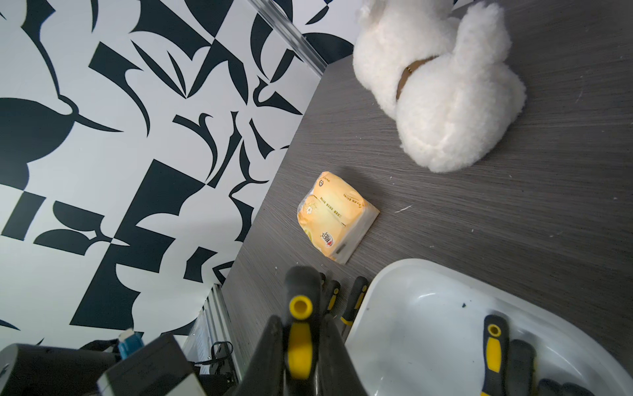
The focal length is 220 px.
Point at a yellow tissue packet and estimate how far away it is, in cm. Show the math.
Position in the image: (335, 213)
Edges: (314, 245), (354, 188)
Size in the image = √((354 − 314)² + (245 − 188)²) = 70 px
True size ≈ 10.3 cm
Distance = focal length × true size / size in the image = 220 × 10.3 / 70 = 32.4 cm
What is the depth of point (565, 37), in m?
0.24
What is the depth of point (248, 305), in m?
0.51
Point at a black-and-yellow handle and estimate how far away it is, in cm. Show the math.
Position in the image: (361, 283)
Edges: (345, 324), (363, 277)
Size in the image = √((363 − 345)² + (324 − 277)²) = 50 px
True size ≈ 6.2 cm
Distance = focal length × true size / size in the image = 220 × 6.2 / 50 = 27.3 cm
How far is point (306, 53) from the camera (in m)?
0.68
